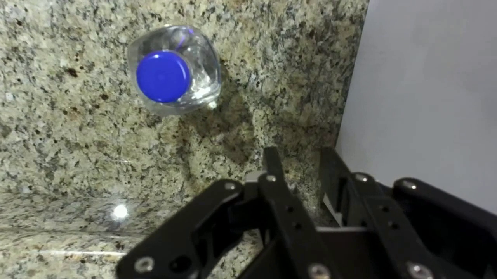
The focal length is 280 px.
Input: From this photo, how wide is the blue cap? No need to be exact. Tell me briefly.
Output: Just about 3 cm.
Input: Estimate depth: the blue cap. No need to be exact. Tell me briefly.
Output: 16 cm.
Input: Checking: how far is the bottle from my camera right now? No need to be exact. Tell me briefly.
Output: Maybe 16 cm.
